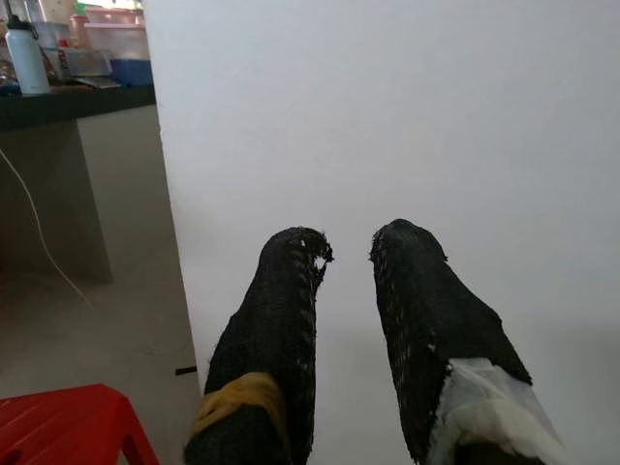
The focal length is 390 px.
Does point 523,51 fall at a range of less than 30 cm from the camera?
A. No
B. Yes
A
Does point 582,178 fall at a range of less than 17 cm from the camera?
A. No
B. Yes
A
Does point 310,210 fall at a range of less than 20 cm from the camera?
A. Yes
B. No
B
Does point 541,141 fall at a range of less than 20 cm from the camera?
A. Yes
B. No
B
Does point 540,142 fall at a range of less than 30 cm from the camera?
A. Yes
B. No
B
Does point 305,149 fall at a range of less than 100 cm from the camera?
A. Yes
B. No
A
